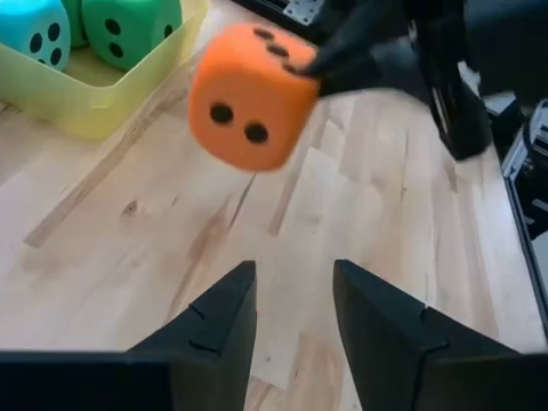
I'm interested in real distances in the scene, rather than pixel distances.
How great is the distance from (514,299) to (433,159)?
0.724ft

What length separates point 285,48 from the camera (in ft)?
0.819

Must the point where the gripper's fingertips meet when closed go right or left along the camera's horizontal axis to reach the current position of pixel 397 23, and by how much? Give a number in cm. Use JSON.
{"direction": "right", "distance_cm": 6.2}

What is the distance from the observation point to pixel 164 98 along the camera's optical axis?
40.9 centimetres

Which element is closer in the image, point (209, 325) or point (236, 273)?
point (209, 325)

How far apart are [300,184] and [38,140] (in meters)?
0.253

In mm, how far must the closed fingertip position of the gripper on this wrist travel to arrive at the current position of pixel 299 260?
234

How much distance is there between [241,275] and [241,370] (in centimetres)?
2.3

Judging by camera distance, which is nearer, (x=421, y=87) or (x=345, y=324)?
(x=345, y=324)

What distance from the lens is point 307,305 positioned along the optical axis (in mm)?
314

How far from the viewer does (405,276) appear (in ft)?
1.242

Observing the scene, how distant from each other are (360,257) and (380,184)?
0.421ft

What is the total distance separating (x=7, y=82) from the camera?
0.305 m

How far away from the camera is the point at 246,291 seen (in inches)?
3.19

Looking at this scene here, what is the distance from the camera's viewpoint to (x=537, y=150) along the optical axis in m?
0.674

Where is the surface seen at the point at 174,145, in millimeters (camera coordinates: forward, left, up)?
(370, 101, 60)

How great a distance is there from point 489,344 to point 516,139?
2.267ft

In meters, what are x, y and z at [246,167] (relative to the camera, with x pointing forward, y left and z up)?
(0.269, 0.021, 0.028)

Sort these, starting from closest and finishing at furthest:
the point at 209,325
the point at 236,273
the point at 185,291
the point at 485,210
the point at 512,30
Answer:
1. the point at 209,325
2. the point at 236,273
3. the point at 512,30
4. the point at 185,291
5. the point at 485,210

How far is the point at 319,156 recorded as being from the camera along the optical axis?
450 mm

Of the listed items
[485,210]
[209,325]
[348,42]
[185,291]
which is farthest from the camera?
[485,210]

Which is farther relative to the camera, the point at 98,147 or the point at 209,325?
the point at 98,147

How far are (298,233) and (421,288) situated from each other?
14.0 cm

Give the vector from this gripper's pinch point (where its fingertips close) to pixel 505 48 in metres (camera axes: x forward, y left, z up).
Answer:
(0.061, -0.098, 0.092)

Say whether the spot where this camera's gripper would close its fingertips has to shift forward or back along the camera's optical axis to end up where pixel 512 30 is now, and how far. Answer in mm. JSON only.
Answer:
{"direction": "forward", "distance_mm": 56}

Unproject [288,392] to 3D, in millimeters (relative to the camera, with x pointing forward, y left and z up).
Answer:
(263, -10, -134)

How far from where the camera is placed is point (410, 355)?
0.064 m
